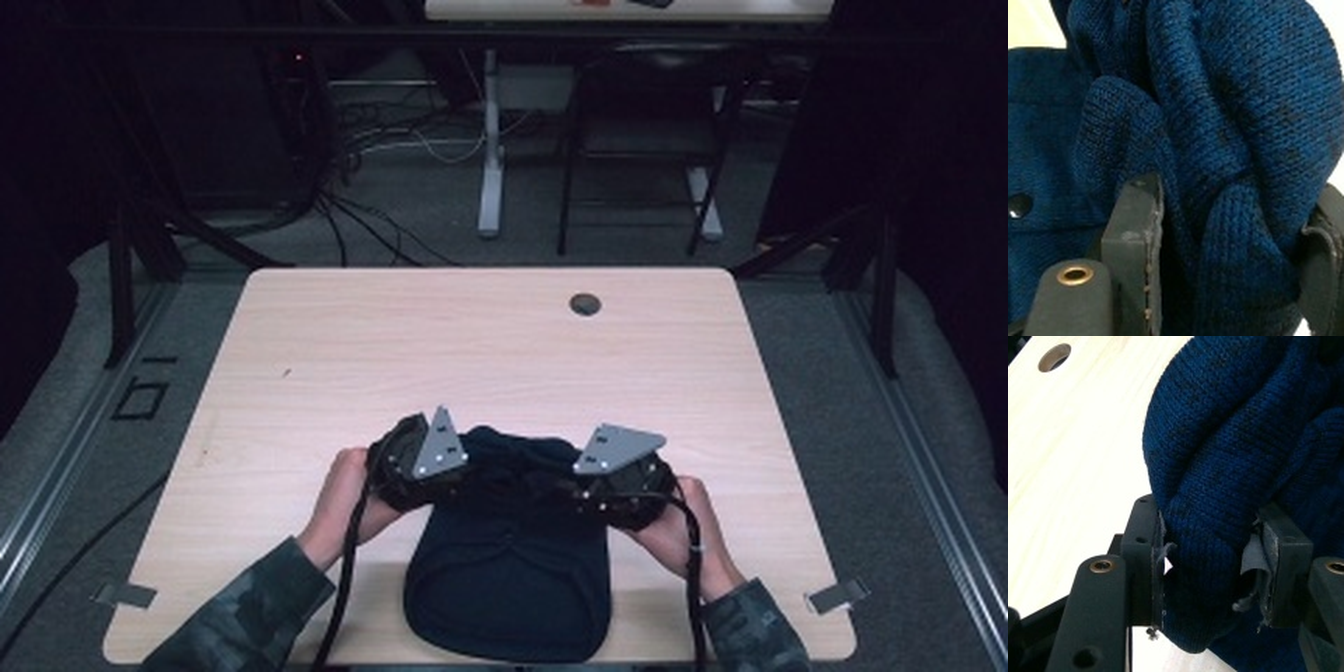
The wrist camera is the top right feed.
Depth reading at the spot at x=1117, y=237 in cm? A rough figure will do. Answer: 7 cm
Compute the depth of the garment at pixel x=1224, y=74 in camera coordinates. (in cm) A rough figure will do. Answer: 8 cm
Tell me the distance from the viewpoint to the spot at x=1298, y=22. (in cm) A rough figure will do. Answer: 8 cm
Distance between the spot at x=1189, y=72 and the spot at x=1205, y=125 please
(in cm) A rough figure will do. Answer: 1 cm
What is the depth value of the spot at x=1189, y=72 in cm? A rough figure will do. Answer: 9 cm
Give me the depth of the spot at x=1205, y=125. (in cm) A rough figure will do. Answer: 8 cm
